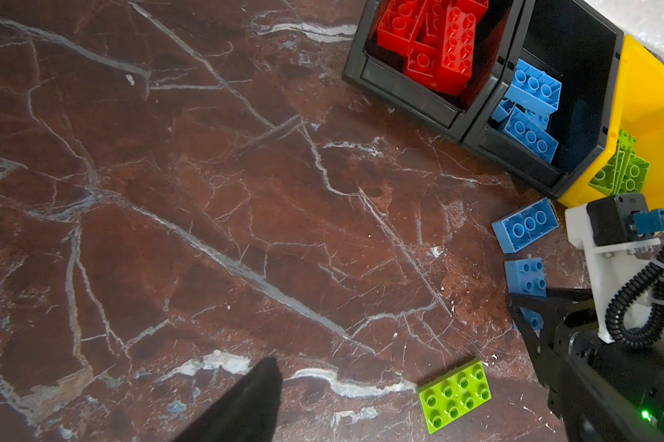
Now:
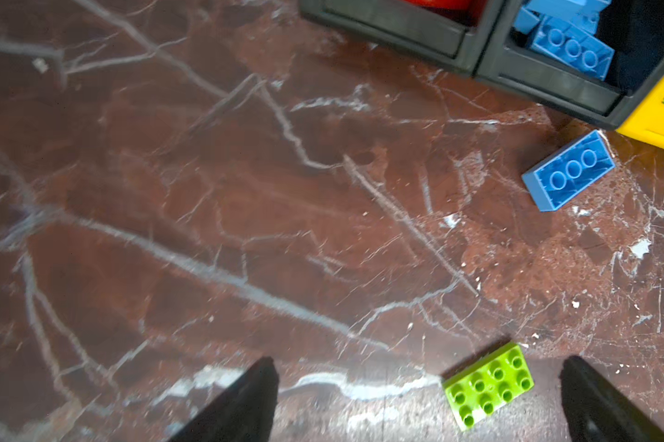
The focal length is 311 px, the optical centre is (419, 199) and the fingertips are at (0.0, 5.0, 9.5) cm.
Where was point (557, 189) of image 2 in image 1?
[517, 237]
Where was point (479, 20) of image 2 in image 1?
[469, 107]
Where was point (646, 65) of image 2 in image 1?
[579, 157]
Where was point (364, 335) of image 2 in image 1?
[356, 338]
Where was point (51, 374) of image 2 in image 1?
[73, 340]
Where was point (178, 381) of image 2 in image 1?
[188, 361]
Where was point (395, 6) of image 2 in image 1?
[411, 85]
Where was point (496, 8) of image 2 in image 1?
[482, 102]
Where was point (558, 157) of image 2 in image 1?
[519, 213]
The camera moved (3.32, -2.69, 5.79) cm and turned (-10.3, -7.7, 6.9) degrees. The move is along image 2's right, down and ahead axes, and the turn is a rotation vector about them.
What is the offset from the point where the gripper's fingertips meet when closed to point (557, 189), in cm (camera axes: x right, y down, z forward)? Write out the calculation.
In image 1: (517, 237)
Lens distortion: small, but non-square pixels can throw off triangulation
Depth ≈ 23.3 cm
Right of the camera = (x - centre x) × depth / focal length = (557 - 419) × 23.3 / 311 = 10.3 cm
Down from the camera = (y - centre y) × depth / focal length = (189 - 199) × 23.3 / 311 = -0.7 cm
From the fingertips = (right, down, depth) - fingertips = (10.3, -0.7, 23.3) - (0.0, 5.0, 9.5) = (10.3, -5.7, 13.8) cm
Would the fingertips close on that exact spot? no
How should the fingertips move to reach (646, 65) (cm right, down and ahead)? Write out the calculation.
In image 1: (579, 157)
Lens distortion: small, but non-square pixels can throw off triangulation
Depth ≈ 21.2 cm
Right of the camera ≈ 15.5 cm
Down from the camera ≈ -8.6 cm
From the fingertips = (right, down, depth) - fingertips = (15.5, -8.6, 21.2) - (0.0, 5.0, 9.5) = (15.5, -13.6, 11.7) cm
Would the fingertips close on that exact spot? no
